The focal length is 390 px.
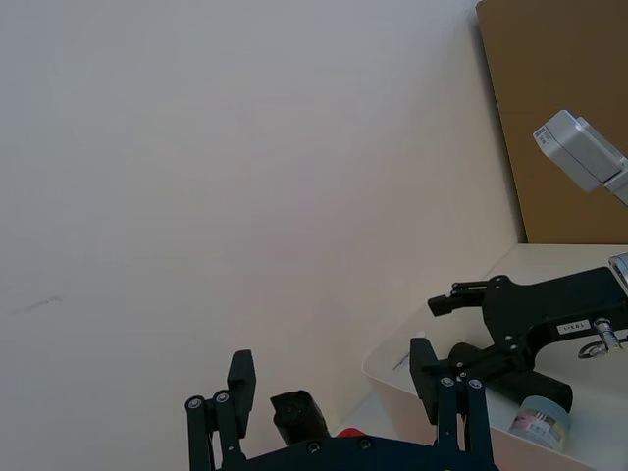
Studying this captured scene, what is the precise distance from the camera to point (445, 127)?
2.352 ft

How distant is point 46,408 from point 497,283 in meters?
0.42

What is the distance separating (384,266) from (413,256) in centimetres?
7.4

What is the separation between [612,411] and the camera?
446mm

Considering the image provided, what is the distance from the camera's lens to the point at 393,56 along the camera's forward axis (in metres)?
0.63

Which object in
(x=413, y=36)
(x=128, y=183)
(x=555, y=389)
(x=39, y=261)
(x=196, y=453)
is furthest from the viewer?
(x=413, y=36)

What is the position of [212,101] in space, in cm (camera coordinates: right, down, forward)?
(-12.1, -15.1, 45.4)

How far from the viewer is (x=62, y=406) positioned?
357 millimetres

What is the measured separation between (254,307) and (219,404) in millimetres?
329

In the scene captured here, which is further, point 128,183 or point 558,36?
point 558,36

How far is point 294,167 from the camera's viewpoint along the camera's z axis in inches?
20.54

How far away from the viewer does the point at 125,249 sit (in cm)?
39.6

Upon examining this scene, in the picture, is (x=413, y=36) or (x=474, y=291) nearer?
(x=474, y=291)

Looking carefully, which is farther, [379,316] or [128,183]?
[379,316]

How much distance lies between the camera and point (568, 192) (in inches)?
29.67

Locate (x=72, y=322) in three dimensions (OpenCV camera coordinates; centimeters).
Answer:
(-23.2, 8.8, 36.5)

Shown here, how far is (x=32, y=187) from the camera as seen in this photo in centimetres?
35.1

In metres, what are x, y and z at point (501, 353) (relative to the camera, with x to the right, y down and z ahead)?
(0.140, 0.093, 0.288)

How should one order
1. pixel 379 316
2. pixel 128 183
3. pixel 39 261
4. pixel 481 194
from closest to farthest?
pixel 39 261, pixel 128 183, pixel 379 316, pixel 481 194

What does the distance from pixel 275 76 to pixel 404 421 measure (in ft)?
1.49

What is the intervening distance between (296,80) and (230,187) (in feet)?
0.59

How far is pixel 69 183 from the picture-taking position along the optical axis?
0.37 metres

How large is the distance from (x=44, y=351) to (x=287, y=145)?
0.35 meters
